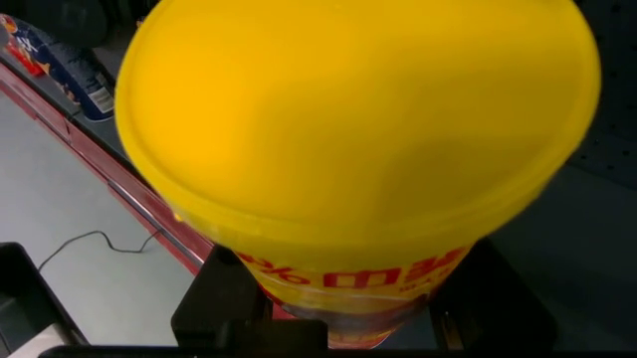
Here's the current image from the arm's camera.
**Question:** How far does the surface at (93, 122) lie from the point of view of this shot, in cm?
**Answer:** 47.3 cm.

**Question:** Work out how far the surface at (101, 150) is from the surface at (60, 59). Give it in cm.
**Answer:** Approximately 11.9 cm.

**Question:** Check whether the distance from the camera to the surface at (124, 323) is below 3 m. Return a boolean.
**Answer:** True

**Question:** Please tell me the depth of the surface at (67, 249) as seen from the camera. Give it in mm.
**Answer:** I'd say 1365 mm.

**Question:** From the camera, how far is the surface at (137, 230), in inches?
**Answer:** I'd estimate 54.0 in.

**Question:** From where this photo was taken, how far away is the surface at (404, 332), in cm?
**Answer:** Close to 25.7 cm.

